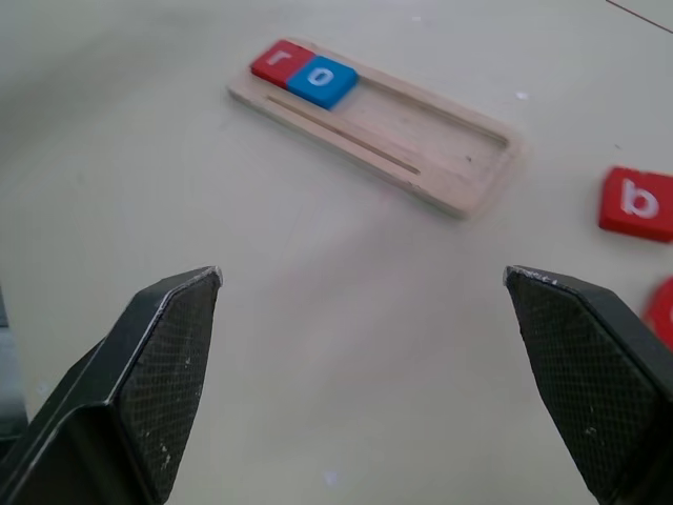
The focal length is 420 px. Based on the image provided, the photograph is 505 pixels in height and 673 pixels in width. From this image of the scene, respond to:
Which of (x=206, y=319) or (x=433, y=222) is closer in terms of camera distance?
(x=206, y=319)

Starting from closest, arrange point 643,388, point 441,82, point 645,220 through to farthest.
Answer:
point 643,388 < point 645,220 < point 441,82

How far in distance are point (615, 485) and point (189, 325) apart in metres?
0.077

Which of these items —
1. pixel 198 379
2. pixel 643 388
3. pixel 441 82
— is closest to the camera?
pixel 643 388

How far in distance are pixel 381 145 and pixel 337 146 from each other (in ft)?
0.077

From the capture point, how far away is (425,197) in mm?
200

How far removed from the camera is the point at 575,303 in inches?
2.90

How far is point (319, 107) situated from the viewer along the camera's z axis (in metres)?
0.237

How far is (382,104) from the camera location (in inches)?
9.27

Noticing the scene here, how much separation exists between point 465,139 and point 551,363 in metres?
0.157

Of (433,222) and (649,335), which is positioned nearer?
(649,335)

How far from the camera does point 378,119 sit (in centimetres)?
23.0

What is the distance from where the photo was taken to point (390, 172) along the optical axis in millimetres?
208

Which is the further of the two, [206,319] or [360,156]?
[360,156]

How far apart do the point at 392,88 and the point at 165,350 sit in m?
0.210

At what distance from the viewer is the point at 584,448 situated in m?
0.071

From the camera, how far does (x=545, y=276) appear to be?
8.8cm

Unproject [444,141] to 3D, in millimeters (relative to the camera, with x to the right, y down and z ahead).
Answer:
(58, -57, 215)

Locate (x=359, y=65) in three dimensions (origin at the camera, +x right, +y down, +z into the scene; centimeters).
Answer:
(1.7, -11.3, 25.2)

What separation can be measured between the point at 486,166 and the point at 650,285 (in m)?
0.085

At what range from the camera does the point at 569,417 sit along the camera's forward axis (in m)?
0.075

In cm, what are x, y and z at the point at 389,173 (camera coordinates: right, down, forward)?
(2.9, -3.9, 20.8)
